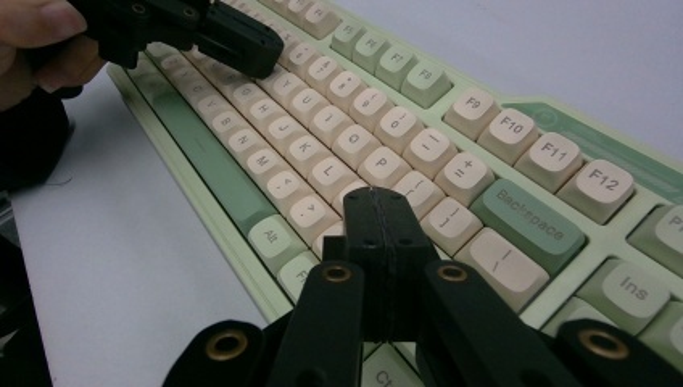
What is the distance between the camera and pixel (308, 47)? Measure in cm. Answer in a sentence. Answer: Looking through the camera, pixel (308, 47) is about 19.5cm away.
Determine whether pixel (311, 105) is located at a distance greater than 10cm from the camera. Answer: yes
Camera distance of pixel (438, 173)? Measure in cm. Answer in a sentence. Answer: The estimated depth of pixel (438, 173) from the camera is 14.3cm.
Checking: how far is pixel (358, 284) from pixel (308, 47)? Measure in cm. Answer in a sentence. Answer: The actual distance between pixel (358, 284) and pixel (308, 47) is close to 16.4cm.
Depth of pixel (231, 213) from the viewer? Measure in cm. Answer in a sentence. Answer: From where the picture was taken, pixel (231, 213) is about 15.5cm away.
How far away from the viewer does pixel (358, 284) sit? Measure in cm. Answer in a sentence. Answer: The distance from the camera to pixel (358, 284) is 6.5cm.
